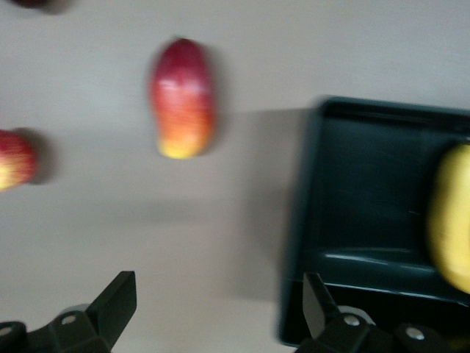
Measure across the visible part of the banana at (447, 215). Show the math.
Real size ≈ 15.1 cm
Endpoints: (447, 152), (447, 282)
Apparent size = 282 - 152 = 130 px
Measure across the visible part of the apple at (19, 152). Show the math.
Real size ≈ 6.1 cm
Endpoints: (19, 132), (19, 184)
Apparent size = 184 - 132 = 52 px
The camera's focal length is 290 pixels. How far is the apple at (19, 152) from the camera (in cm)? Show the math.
Distance from the camera = focal length · real size / apparent size = 290 · 6.1 / 52 = 34.0 cm
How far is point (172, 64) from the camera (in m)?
0.265
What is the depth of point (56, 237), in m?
0.392
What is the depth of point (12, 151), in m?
0.310
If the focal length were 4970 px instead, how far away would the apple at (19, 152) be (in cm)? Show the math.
Distance from the camera = focal length · real size / apparent size = 4970 · 6.1 / 52 = 583.0 cm
